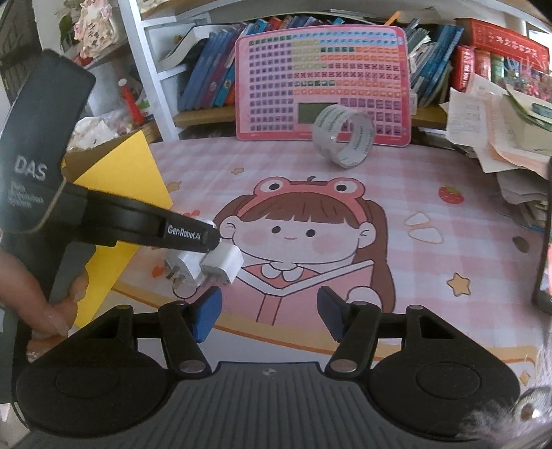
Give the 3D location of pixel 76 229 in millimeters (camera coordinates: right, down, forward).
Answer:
(-81, 0, 89)

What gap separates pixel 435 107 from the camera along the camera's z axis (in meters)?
0.374

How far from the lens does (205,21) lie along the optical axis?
566mm

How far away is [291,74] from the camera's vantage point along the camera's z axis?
39.2cm

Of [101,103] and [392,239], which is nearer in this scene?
[392,239]

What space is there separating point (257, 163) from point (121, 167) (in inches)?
8.14

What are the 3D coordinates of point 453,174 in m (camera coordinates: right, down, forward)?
(0.267, -0.080, 0.291)

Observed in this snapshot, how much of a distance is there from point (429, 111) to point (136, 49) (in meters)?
0.622

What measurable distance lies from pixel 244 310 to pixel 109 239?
0.135m

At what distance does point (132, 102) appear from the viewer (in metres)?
0.567

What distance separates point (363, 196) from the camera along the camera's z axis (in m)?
0.291

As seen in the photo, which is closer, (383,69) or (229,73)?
(383,69)

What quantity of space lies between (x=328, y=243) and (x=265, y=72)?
1.134 ft

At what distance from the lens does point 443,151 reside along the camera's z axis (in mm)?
338

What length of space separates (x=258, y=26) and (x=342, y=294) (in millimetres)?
507

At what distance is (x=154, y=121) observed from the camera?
60.8 cm

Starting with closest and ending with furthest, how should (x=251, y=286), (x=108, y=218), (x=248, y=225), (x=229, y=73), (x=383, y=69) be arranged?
(x=108, y=218) → (x=251, y=286) → (x=248, y=225) → (x=383, y=69) → (x=229, y=73)

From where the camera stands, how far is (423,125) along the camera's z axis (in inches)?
13.99

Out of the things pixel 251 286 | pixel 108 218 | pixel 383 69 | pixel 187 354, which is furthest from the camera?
pixel 383 69

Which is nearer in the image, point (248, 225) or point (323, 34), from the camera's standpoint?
point (248, 225)

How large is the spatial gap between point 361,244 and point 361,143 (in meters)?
0.184

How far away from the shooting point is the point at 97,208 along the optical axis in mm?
95

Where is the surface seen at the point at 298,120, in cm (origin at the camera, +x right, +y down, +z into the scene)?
(5.6, -19.2, 41.7)
